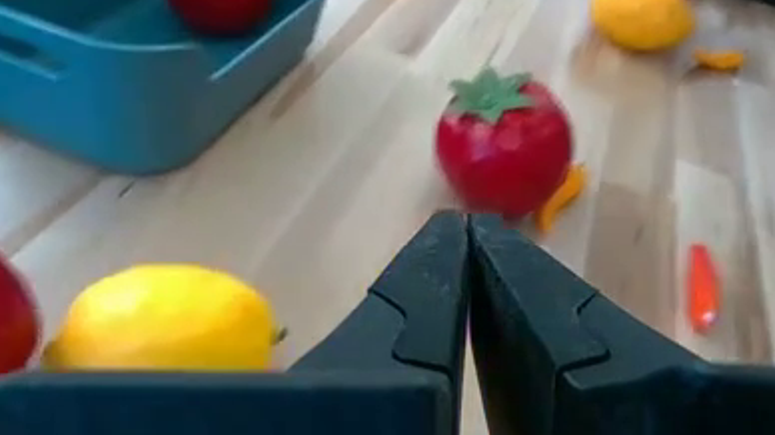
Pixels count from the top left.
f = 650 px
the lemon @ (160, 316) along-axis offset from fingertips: 6.9 cm
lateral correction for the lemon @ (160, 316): left
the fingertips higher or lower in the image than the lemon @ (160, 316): higher
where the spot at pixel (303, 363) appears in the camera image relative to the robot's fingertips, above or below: below
